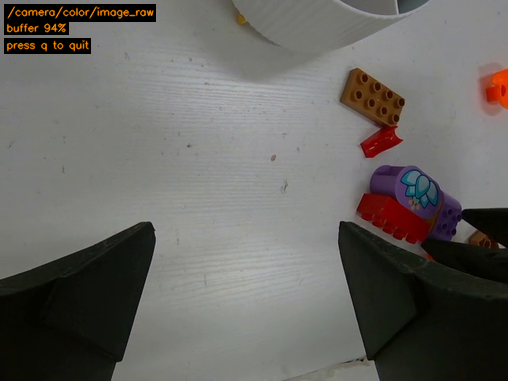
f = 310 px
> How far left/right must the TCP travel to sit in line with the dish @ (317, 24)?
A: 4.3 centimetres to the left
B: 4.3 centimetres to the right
B
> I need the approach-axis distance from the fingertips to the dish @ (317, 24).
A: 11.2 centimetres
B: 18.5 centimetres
A
